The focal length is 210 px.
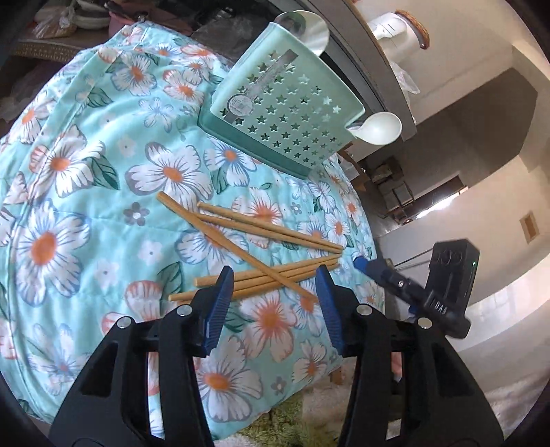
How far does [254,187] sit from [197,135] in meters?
0.08

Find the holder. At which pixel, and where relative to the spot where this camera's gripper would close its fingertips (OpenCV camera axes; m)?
(285,113), offset (0.010, -0.148, 0.078)

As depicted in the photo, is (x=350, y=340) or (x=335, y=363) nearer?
(x=350, y=340)

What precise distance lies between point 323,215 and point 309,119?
0.473 feet

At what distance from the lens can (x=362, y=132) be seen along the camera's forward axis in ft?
0.86

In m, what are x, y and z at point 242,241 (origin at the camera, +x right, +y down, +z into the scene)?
(-0.030, 0.020, 0.186)

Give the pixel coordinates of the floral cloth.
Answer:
(86, 179)

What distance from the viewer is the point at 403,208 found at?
3537mm

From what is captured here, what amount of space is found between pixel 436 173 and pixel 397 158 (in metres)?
0.95

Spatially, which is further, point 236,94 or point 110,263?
point 236,94

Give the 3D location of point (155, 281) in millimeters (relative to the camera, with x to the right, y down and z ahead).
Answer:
(-77, 40, 114)

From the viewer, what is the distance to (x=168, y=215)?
0.14 m

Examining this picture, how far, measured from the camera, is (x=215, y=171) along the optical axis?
19.3 cm

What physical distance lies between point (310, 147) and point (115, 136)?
22.2 centimetres

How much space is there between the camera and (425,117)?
1174 mm

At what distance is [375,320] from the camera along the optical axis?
7.0 cm

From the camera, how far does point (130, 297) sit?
0.319ft

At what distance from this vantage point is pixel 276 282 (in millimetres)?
190

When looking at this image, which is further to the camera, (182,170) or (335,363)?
(335,363)

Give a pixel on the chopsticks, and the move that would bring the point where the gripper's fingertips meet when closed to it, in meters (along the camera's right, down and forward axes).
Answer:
(261, 271), offset (-0.013, 0.012, 0.051)
